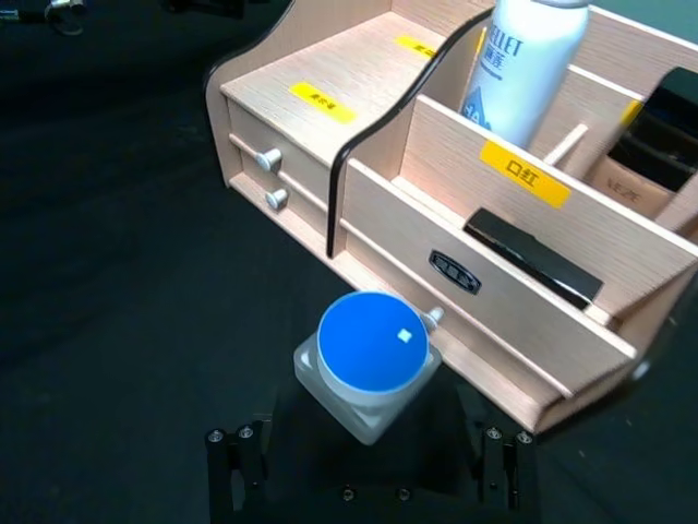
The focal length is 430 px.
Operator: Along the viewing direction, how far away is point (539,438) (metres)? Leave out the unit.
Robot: 0.225
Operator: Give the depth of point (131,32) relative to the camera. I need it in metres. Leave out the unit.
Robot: 0.465
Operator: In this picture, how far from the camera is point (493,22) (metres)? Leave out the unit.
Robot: 0.206
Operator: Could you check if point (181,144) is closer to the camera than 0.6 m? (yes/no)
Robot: yes
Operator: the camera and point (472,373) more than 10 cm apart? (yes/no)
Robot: yes
